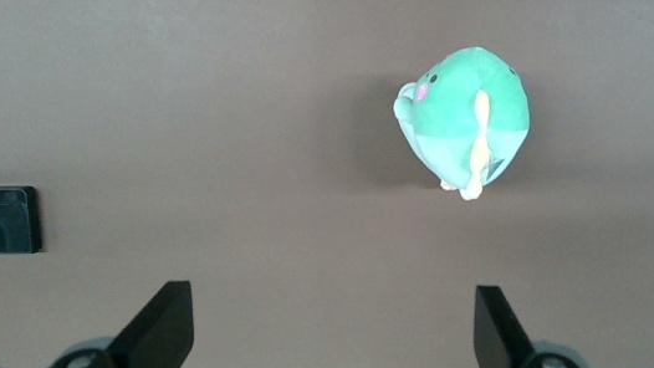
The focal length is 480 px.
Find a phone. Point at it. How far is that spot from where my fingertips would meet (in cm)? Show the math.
Where the fingertips would meet: at (338, 296), depth ~ 16.4 cm
Phone: at (5, 219), depth ~ 59.3 cm
Forward = object depth - fingertip depth = 59.3 - 16.4 = 42.9 cm
Right of the fingertips ~ -44.3 cm
Down from the fingertips ~ 6.3 cm
Total distance = sqrt(forward**2 + right**2 + down**2) = sqrt(42.9**2 + (-44.3)**2 + 6.3**2) = 62.0 cm
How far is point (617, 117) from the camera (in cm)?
57.2
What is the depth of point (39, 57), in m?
0.59
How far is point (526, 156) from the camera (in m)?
0.58
